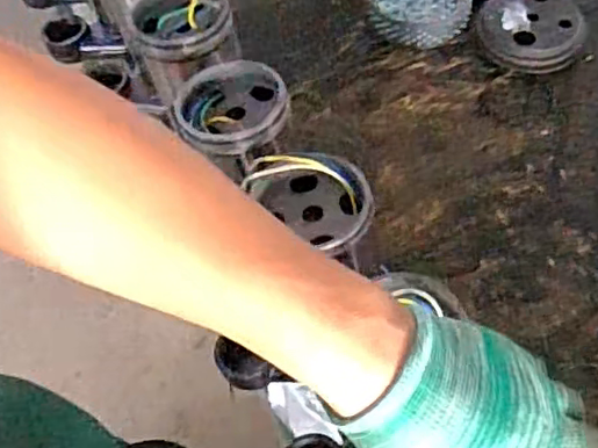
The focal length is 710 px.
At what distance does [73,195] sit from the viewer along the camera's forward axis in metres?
0.349

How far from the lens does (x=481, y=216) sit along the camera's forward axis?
0.721 m

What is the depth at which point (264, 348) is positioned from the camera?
1.167 feet

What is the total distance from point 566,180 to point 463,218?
0.410ft

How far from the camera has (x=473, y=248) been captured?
69.9cm

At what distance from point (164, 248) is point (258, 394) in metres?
1.274

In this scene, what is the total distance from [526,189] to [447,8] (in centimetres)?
29.3

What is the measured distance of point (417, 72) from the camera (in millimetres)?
861

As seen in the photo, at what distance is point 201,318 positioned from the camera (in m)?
0.364

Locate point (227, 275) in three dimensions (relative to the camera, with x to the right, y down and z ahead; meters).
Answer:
(-0.032, 0.025, 0.351)

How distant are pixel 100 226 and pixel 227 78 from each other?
30.7cm

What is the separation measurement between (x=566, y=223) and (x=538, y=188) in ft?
0.173

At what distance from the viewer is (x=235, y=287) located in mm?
352

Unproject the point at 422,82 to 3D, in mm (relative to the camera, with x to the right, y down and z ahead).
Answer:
(151, -171, 849)

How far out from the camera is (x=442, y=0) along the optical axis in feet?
2.962

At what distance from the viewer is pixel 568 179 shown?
28.93 inches

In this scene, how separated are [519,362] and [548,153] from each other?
0.456 meters

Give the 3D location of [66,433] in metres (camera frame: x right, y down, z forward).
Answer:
(-0.117, 0.110, 0.399)
